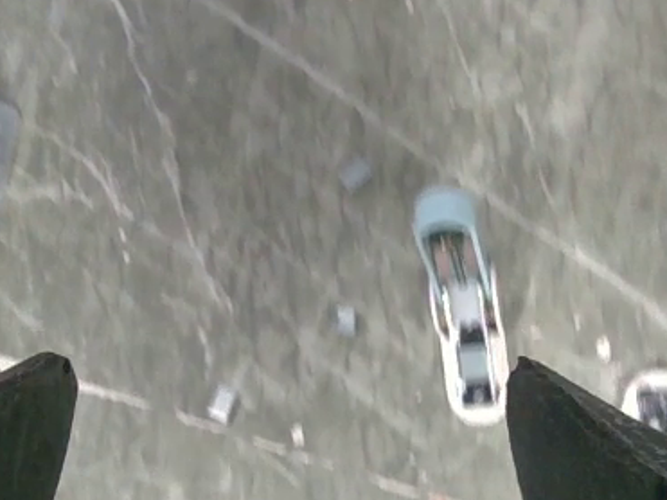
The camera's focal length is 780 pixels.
- distance from camera to the point at column 279, row 375?
- approx. 36.4 centimetres
- depth of the point at column 382, row 400
- approx. 35.2 centimetres
- So is the point at column 389, row 0 further from the camera than 23 centimetres, would you say?
- yes
- What's the depth to the point at column 547, row 47?
- approx. 33.6 centimetres
